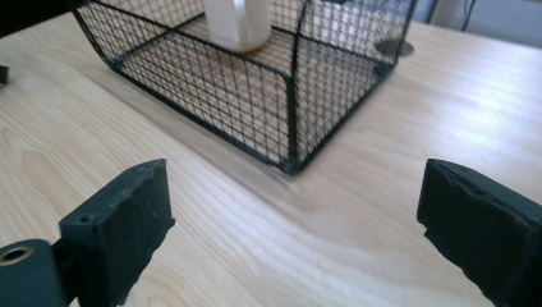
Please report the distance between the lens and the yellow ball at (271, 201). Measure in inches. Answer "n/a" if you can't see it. n/a
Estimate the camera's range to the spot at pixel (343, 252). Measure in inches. Its depth is about 7.7 inches.
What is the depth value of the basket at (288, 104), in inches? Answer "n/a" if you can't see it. Roughly 6.9 inches from the viewpoint.
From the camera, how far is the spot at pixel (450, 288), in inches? Depth: 6.9 inches.
